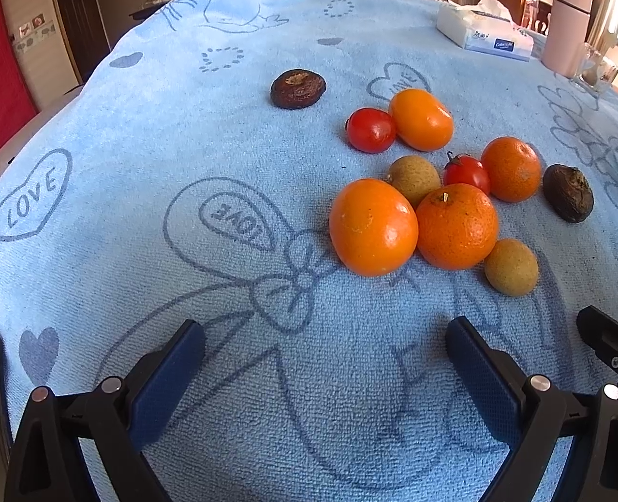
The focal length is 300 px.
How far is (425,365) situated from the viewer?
10.2cm

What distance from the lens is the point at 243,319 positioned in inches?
4.59

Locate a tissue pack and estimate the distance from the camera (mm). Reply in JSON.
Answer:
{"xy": [484, 30], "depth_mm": 253}

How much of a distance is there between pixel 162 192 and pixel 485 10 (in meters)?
0.468

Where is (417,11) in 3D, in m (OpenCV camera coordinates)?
(0.171, -0.387, 0.342)

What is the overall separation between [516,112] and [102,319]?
339 millimetres

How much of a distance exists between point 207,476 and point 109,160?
0.633ft

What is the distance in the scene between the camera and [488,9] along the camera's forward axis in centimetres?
26.4

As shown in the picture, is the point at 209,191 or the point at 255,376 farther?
the point at 209,191

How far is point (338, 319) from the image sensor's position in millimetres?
115

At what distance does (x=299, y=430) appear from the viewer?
91 millimetres

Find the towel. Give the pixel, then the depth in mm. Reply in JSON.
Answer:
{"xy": [134, 207], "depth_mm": 152}

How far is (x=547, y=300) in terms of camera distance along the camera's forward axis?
0.358ft

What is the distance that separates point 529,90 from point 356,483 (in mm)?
372

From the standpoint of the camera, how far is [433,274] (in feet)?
0.413

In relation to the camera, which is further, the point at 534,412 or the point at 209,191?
the point at 209,191

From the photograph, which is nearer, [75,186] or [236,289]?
[236,289]

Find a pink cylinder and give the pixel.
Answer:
[569,29]

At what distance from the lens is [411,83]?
0.731 ft

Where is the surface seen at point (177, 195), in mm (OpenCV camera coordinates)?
(-76, -31, 159)
